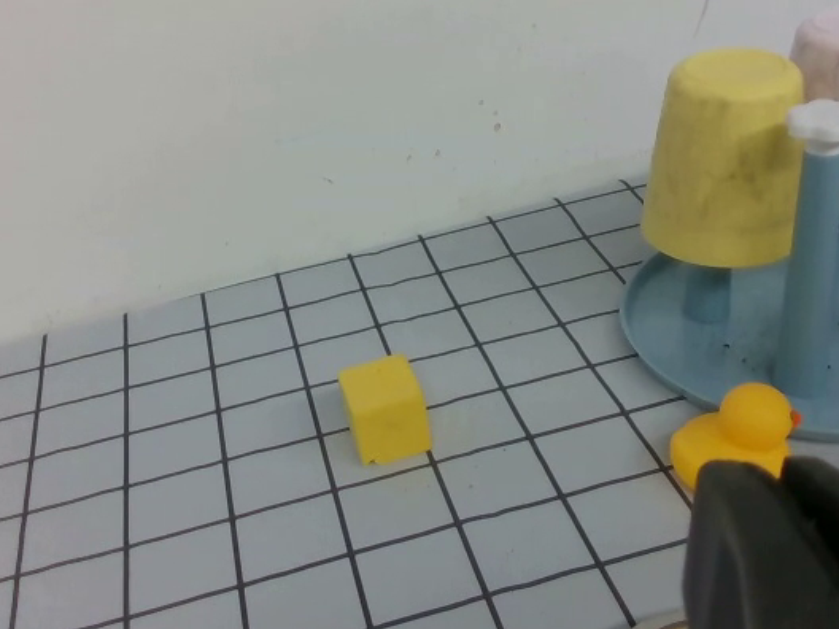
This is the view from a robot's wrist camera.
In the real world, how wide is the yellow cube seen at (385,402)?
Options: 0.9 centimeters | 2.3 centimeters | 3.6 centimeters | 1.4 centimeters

3.6 centimeters

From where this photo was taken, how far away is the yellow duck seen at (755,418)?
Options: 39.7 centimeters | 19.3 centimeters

39.7 centimeters

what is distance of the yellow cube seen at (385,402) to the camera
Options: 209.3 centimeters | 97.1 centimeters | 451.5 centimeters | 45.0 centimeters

45.0 centimeters

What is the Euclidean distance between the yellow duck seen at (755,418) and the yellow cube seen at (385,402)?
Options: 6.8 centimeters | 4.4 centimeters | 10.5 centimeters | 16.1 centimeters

16.1 centimeters

